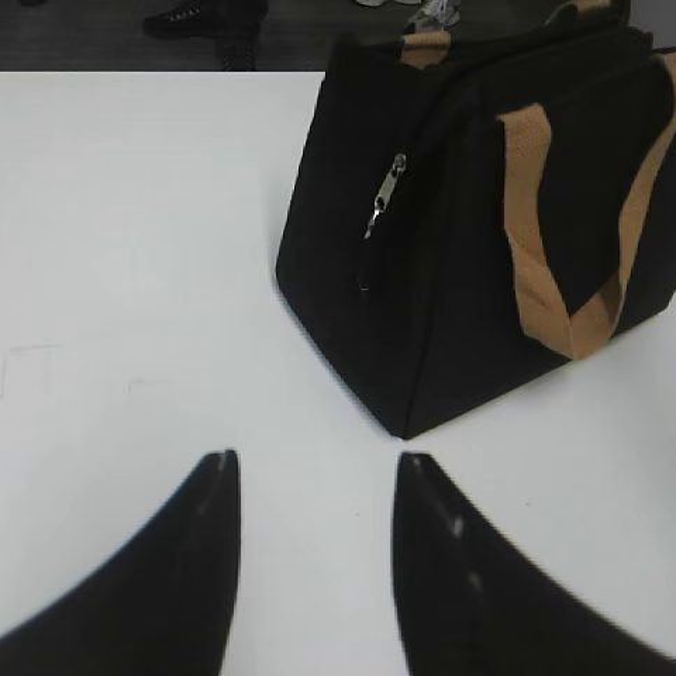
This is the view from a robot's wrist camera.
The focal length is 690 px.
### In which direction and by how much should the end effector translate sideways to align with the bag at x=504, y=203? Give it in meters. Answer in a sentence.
Compared with the fingertips, the bag at x=504, y=203 sits off to the side by 0.084 meters right.

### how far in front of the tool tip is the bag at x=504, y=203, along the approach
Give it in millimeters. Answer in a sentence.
Along the gripper's pointing direction, the bag at x=504, y=203 lies ahead of the fingertips by 203 millimeters.

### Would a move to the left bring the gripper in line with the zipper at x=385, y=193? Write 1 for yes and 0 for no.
0

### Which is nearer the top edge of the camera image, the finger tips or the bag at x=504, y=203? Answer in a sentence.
The bag at x=504, y=203 is nearer the top of the camera image than the finger tips.

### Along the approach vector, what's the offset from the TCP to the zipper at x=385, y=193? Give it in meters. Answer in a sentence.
Projected onto the approach axis, the distance from the fingertips to the zipper at x=385, y=193 comes to 0.222 meters.

